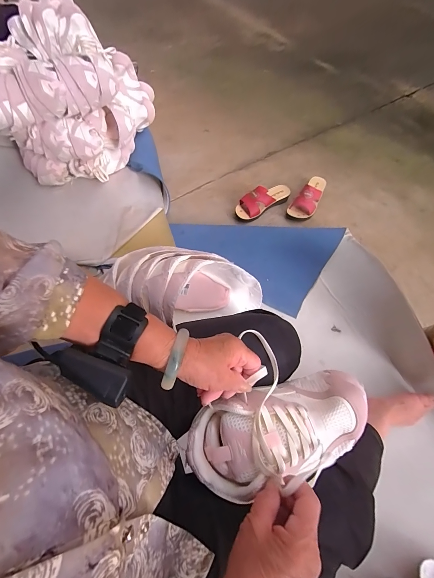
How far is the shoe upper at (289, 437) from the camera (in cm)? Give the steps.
Edges: (186, 459), (367, 413)
True span across the line of sight ≈ 22.5 cm
Span in the image = √((367 - 186)² + (459 - 413)²) = 187 px
Focal length ≈ 270 px
Distance = focal length × true span / span in the image = 270 × 22.5 / 187 = 32.5 cm
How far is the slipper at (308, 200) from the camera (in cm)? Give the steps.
Edges: (324, 179), (294, 219)
True span across the line of sight ≈ 18.4 cm
Span in the image = √((324 - 294)² + (219 - 179)²) = 50 px
Distance = focal length × true span / span in the image = 270 × 18.4 / 50 = 99.4 cm
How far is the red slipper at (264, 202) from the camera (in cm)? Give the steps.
Edges: (236, 216), (286, 185)
True span across the line of sight ≈ 21.3 cm
Span in the image = √((286 - 236)² + (216 - 185)²) = 59 px
Distance = focal length × true span / span in the image = 270 × 21.3 / 59 = 97.5 cm
